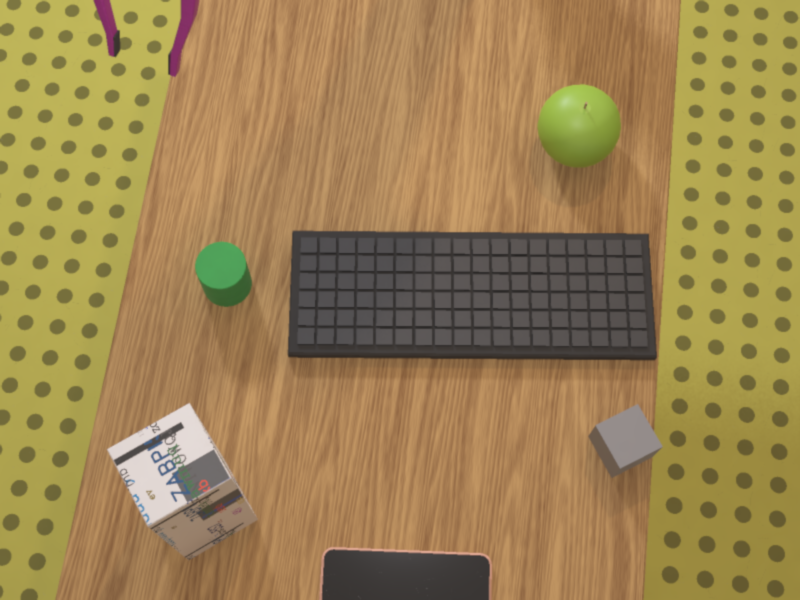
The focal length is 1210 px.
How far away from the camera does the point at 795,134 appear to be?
2313 millimetres

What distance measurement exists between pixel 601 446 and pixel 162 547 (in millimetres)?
418

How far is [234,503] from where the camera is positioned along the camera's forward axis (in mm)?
1021

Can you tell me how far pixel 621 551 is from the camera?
3.685 ft

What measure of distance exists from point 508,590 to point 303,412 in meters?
0.255

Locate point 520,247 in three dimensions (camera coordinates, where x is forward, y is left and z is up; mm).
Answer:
(1205, -120, 52)

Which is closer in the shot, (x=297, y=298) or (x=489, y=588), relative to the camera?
(x=489, y=588)

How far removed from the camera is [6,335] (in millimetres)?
2169

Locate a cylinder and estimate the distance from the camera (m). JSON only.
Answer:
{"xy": [223, 274], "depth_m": 1.156}

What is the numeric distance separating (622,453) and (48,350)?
1.341m

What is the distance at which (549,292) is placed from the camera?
46.96 inches

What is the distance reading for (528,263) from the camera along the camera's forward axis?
1203 millimetres

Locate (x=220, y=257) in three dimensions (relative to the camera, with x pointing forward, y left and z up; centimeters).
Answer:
(116.2, 17.2, 4.1)

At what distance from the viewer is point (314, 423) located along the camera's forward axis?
1.162 m

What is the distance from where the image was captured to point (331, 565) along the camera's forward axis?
1109 millimetres

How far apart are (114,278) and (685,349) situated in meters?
1.040

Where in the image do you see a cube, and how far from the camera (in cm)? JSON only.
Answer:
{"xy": [624, 441], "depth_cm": 111.2}

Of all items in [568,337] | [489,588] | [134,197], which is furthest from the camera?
[134,197]

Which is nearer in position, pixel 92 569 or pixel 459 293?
pixel 92 569
